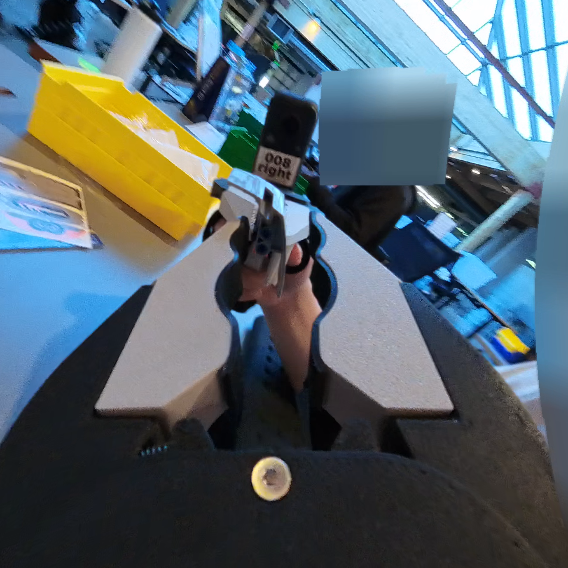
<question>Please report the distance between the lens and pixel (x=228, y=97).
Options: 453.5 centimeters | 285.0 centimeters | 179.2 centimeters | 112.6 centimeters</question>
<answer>112.6 centimeters</answer>
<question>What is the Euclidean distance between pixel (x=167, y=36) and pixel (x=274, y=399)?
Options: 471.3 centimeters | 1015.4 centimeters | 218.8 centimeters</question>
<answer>471.3 centimeters</answer>
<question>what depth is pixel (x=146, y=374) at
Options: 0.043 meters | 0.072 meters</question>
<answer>0.072 meters</answer>
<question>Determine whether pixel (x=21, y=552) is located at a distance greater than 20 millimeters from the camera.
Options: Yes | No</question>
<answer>Yes</answer>
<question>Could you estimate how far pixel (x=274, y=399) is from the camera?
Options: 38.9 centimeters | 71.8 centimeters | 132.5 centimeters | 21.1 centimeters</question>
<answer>38.9 centimeters</answer>
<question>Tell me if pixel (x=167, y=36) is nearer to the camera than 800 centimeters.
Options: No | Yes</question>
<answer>Yes</answer>
